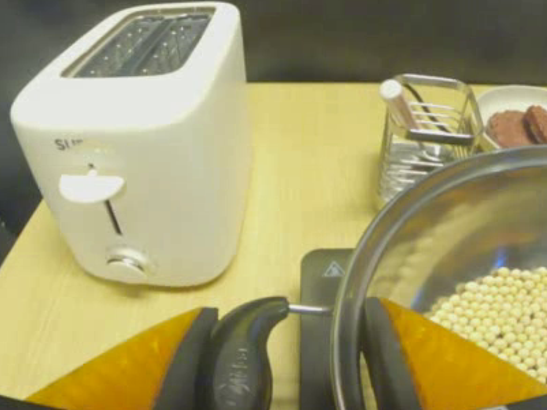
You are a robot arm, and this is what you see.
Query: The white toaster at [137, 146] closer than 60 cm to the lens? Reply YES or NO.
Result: YES
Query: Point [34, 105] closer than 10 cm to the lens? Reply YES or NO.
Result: NO
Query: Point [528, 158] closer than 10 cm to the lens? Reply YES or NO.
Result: NO
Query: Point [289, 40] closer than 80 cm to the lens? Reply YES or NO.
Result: YES
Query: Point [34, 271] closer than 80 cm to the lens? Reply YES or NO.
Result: YES
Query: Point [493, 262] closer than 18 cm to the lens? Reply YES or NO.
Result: NO
